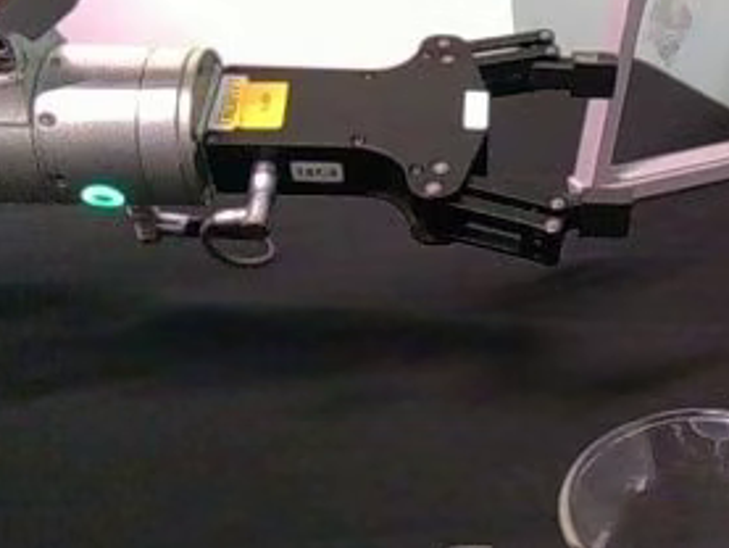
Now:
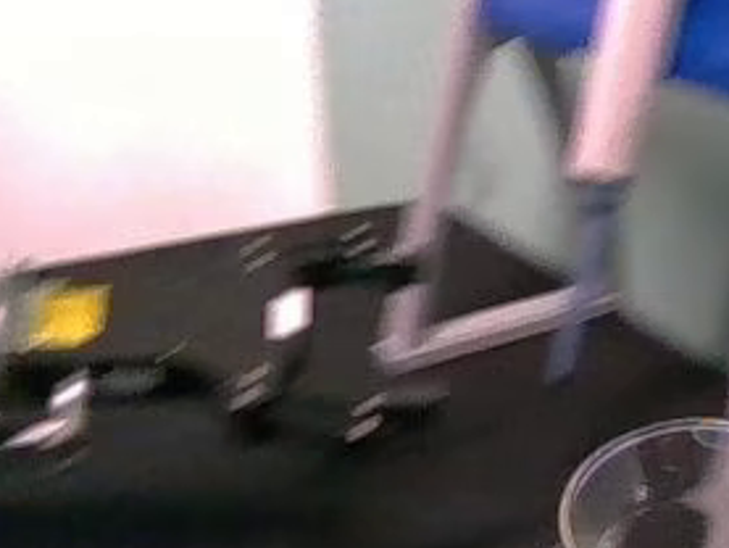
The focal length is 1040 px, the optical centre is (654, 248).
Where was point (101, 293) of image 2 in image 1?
[283, 87]
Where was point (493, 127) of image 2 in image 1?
out of view
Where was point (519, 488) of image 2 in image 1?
[707, 322]
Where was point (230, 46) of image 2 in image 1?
out of view
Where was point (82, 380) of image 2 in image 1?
[267, 170]
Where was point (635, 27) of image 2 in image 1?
out of view
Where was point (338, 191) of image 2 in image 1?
hidden
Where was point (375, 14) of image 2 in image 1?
out of view
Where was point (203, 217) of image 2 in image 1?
hidden
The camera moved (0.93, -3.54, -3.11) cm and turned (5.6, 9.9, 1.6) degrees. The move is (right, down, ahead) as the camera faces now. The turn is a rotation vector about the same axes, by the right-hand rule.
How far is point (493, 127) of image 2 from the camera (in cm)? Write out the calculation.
In image 1: out of view, so can't triangulate
Depth by eye ≈ 81.8 cm
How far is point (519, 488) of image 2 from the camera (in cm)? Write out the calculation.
In image 1: (707, 322)
Lens distortion: small
Corrected for the turn = (707, 322) rotated by (-5.6, -9.9, -1.6) degrees = (530, 427)
Shift in y = 427 - 488 = -61 px
Pixels from centre = 427 - 248 = 179 px
Depth = (focal length × move down - pixels from centre × move ahead) / shift = (1040 × (-3.54) - 179 × (-3.11)) / (-61) = (-3681.6 - (-556.69)) / (-61) = -3124.91 / (-61) = 51.2 cm
